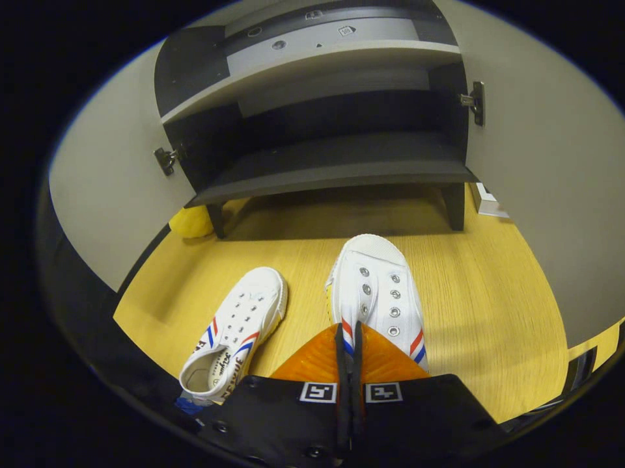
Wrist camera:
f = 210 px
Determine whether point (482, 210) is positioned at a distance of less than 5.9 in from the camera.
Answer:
no
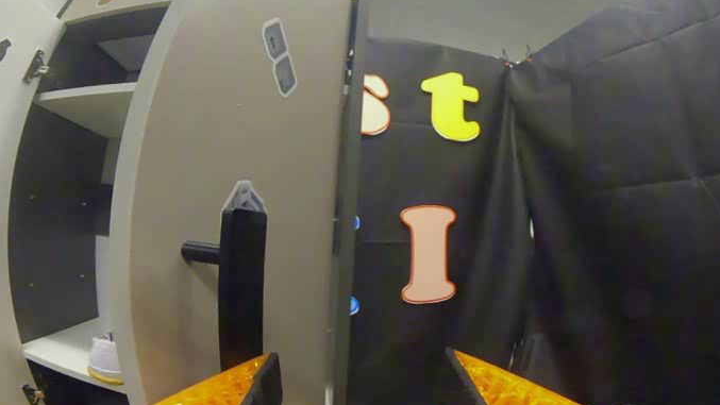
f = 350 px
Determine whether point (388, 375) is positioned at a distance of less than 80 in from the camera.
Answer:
yes
